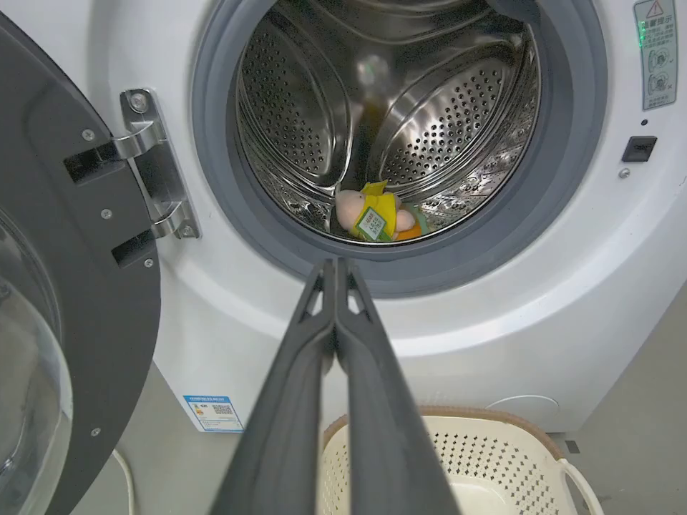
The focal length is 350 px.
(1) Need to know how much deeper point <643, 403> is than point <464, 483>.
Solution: approx. 3.9 inches
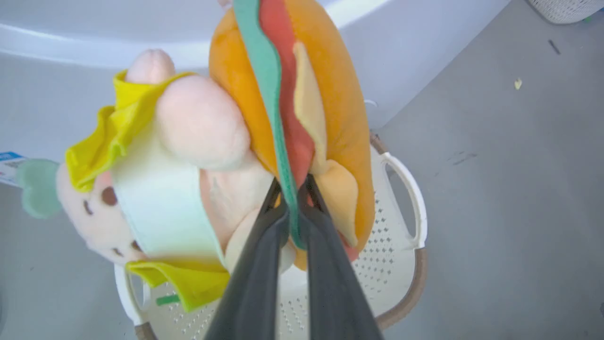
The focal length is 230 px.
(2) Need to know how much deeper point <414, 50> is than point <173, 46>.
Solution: approx. 2.9 inches
